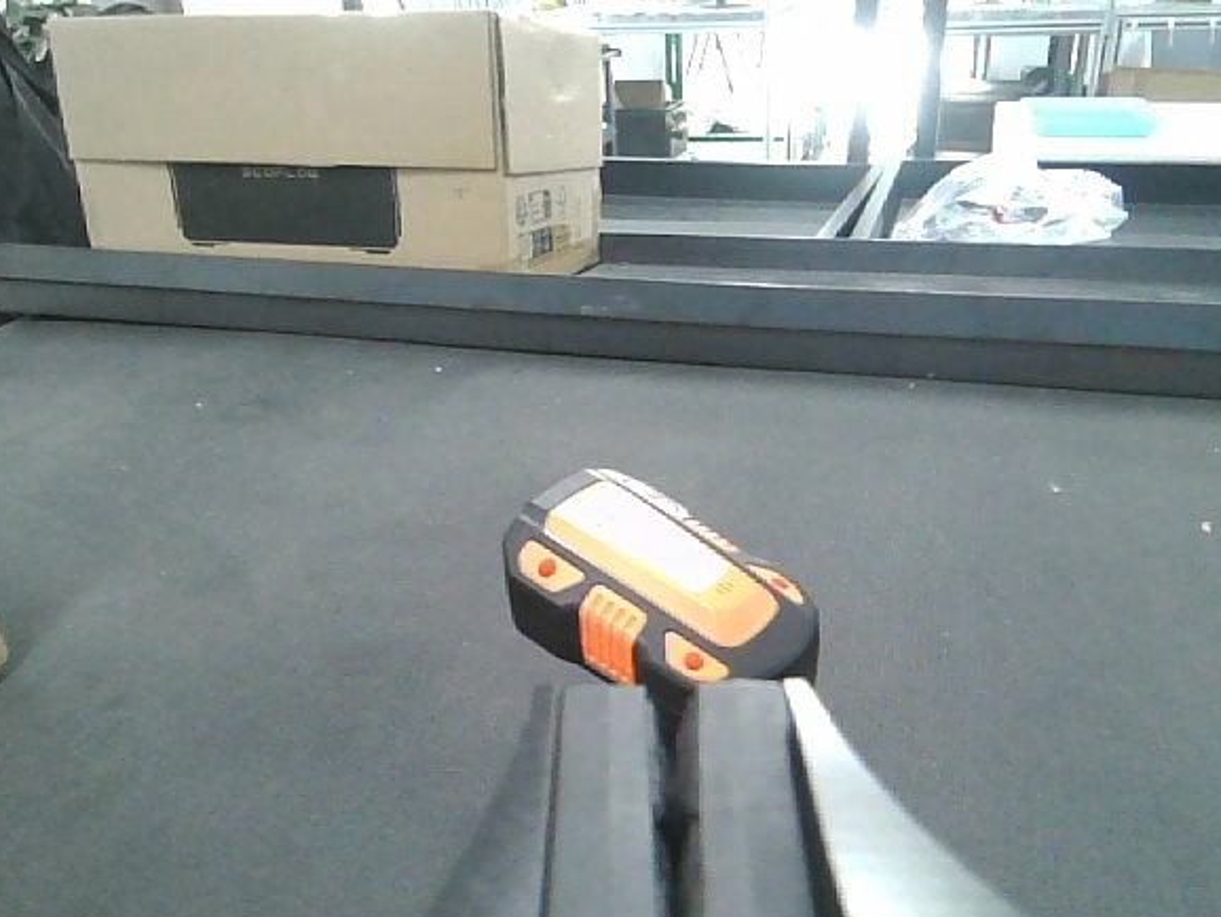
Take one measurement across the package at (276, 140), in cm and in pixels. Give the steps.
Real size ≈ 52.7 cm
Edge pixels: (68, 140), (598, 140)
Size in pixels = 598 − 68 = 530 px
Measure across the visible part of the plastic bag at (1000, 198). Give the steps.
Real size ≈ 28.0 cm
Edge pixels: (923, 196), (1121, 203)
Size in pixels = √((1121 − 923)² + (203 − 196)²) = 198 px
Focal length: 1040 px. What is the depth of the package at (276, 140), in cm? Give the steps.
Depth = focal length × real size ÷ size in pixels = 1040 × 52.7 ÷ 530 = 103.4 cm
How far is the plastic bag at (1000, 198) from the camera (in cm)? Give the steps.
Depth = focal length × real size ÷ size in pixels = 1040 × 28.0 ÷ 198 = 147.1 cm
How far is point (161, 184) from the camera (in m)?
1.04
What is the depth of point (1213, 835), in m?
0.45
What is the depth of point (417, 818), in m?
0.48
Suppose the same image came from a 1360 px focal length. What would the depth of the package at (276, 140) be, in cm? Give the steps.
Depth = focal length × real size ÷ size in pixels = 1360 × 52.7 ÷ 530 = 135.2 cm
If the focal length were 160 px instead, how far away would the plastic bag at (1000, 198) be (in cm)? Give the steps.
Depth = focal length × real size ÷ size in pixels = 160 × 28.0 ÷ 198 = 22.6 cm
